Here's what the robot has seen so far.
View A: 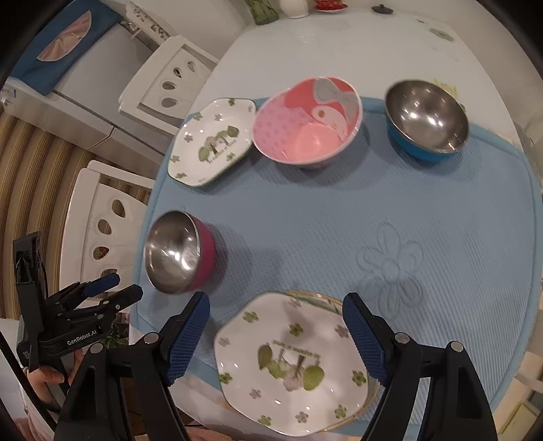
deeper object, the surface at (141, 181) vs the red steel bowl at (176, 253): the surface at (141, 181)
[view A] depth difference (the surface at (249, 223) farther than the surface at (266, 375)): 67mm
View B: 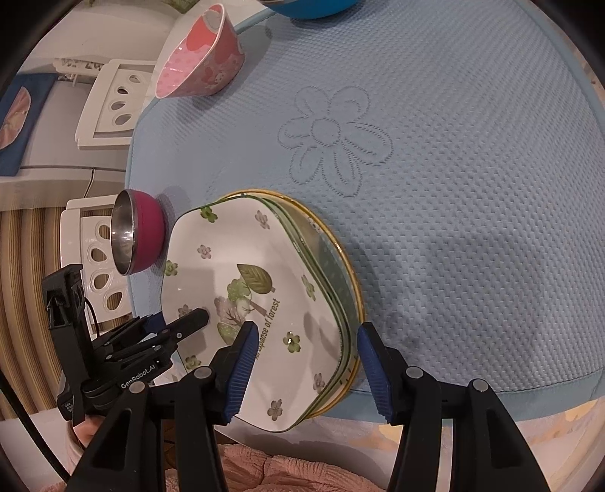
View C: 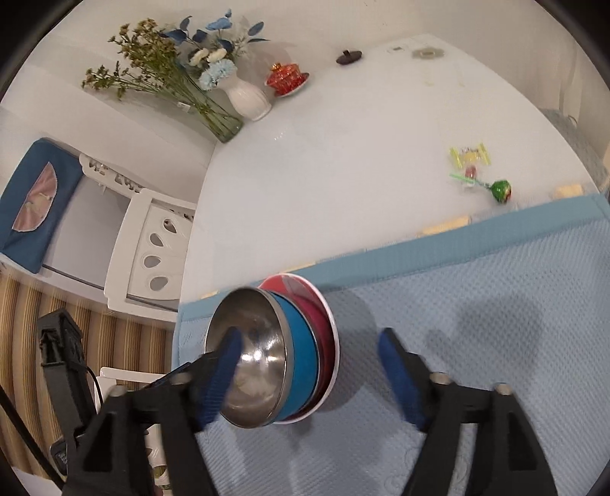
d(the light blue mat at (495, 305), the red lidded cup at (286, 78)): 639mm
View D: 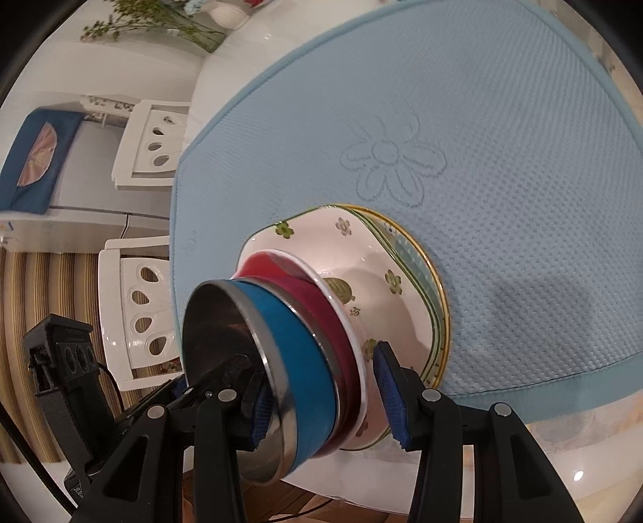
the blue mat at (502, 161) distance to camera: 138mm
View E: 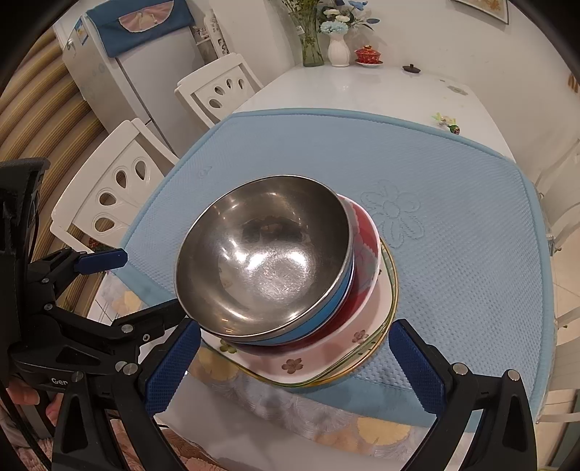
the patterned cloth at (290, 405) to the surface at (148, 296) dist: 248mm
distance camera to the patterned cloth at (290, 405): 188mm
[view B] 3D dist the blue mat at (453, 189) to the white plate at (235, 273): 182mm
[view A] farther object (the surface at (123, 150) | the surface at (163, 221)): the surface at (123, 150)
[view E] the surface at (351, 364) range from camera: 174mm
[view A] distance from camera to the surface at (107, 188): 399mm
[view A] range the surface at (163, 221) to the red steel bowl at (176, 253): 57mm
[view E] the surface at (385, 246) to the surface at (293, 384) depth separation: 69mm
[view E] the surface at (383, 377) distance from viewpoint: 184mm
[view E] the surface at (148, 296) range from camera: 279mm
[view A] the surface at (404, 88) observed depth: 181mm
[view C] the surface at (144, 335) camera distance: 1310mm
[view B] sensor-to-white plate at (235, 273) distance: 192mm
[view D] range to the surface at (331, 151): 226mm
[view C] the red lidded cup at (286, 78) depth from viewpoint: 453mm
